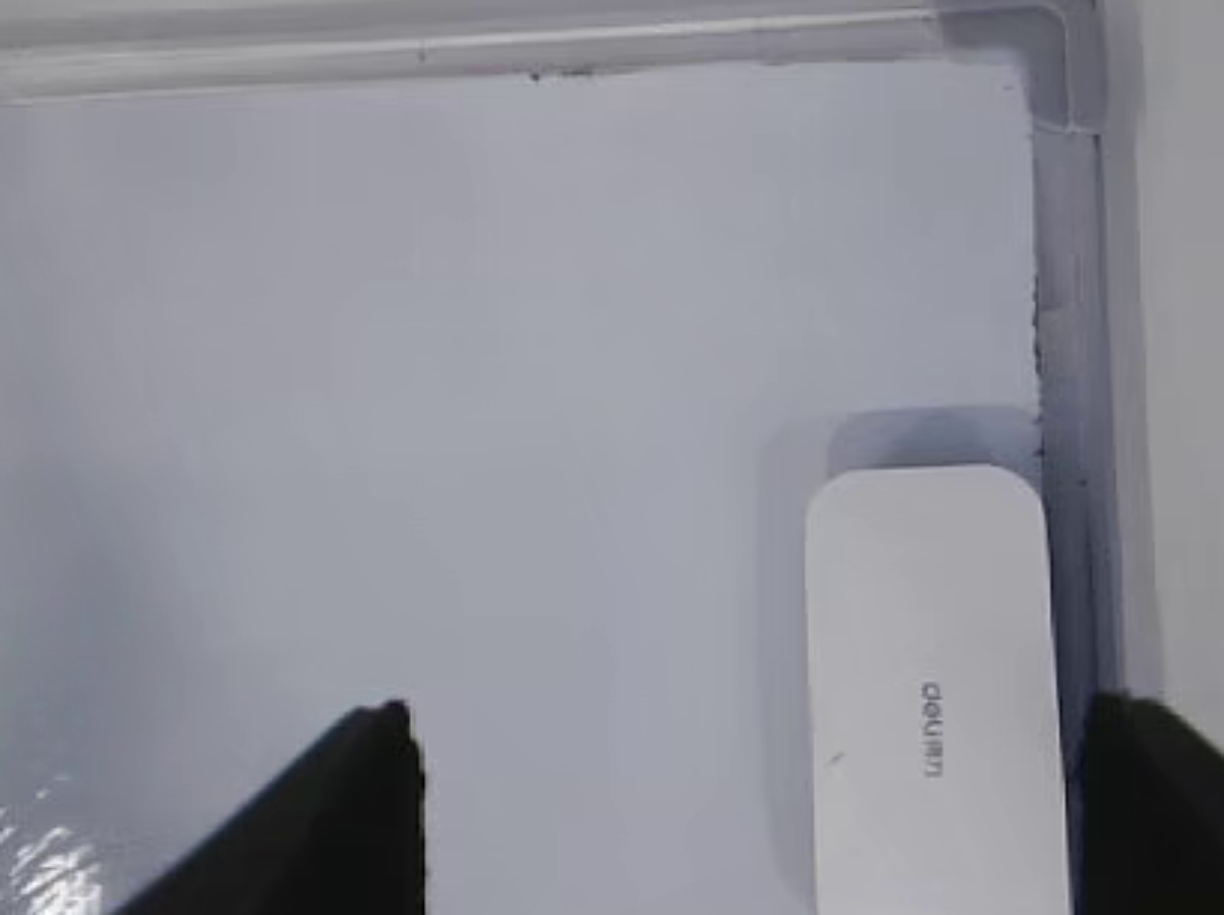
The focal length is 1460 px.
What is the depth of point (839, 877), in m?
0.360
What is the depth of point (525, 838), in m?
0.403
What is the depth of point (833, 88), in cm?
42.1
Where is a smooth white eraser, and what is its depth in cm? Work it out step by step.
Location: (926, 557)
Opposite edges: (814, 742), (1059, 732)
Span in pixels = √((1059 - 814)² + (742 - 732)²) = 245 px
Real span ≈ 6.0 cm
Depth = focal length × real span / span in pixels = 1460 × 6.0 / 245 = 35.8 cm
